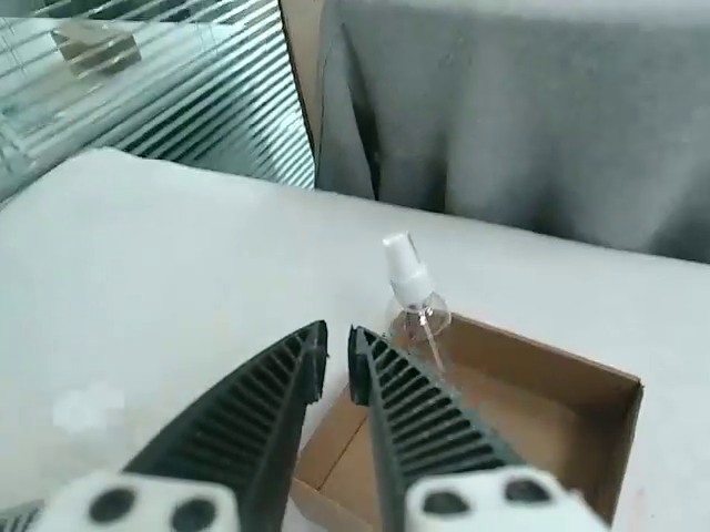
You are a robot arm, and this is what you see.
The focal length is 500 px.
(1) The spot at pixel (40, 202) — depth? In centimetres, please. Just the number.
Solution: 65.4
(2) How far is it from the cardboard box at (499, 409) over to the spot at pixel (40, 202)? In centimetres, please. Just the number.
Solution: 62.6
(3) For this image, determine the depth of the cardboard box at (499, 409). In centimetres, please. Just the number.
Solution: 36.3
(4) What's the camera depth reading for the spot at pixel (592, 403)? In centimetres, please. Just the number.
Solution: 33.8
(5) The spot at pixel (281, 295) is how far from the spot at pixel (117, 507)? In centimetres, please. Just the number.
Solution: 40.3
